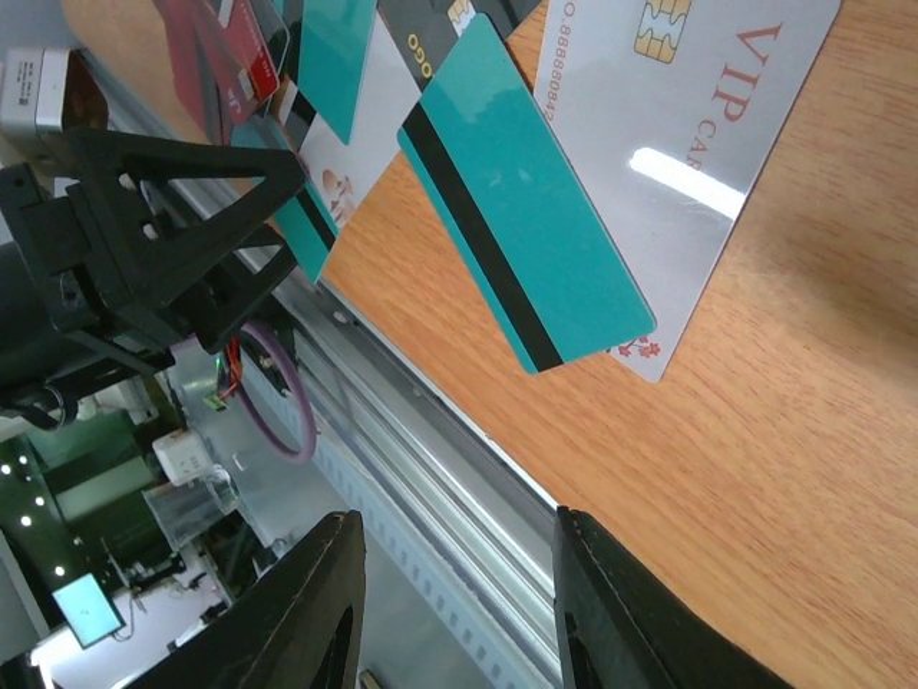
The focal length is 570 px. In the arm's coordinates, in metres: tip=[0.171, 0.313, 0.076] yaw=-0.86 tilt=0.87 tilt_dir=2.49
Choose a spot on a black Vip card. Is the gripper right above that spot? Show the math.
Black Vip card: pixel (425, 27)
Spot straight below the gripper: (682, 376)
Gap right in the picture ~ -0.089 m
Gap up in the picture ~ 0.066 m
Picture right, in the arm's axes = (cos(yaw), sin(yaw)) = (cos(-0.86), sin(-0.86)) = (0.652, -0.758)
Picture up, in the arm's axes = (-sin(yaw), cos(yaw)) = (0.758, 0.652)
Move = gap right * picture right + gap up * picture up = -0.089 * (0.652, -0.758) + 0.066 * (0.758, 0.652) = (-0.008, 0.110) m
New position = tip + move = (0.171, 0.313) + (-0.008, 0.110) = (0.163, 0.423) m
Distance to move = sqrt((-0.008)**2 + 0.110**2) = 0.110 m
Lined up (within 0.02 m)? 0.110 >= 0.02, so no
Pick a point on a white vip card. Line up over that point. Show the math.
White vip card: pixel (664, 96)
Spot straight below the gripper: (682, 376)
Gap right in the picture ~ -0.017 m
Gap up in the picture ~ 0.060 m
Picture right, in the arm's axes = (cos(yaw), sin(yaw)) = (cos(-0.86), sin(-0.86)) = (0.652, -0.758)
Picture up, in the arm's axes = (-sin(yaw), cos(yaw)) = (0.758, 0.652)
Move = gap right * picture right + gap up * picture up = -0.017 * (0.652, -0.758) + 0.060 * (0.758, 0.652) = (0.034, 0.052) m
New position = tip + move = (0.171, 0.313) + (0.034, 0.052) = (0.205, 0.365) m
Distance to move = sqrt(0.034**2 + 0.052**2) = 0.062 m
Lined up before the move (within 0.02 m)? 0.062 >= 0.02, so no
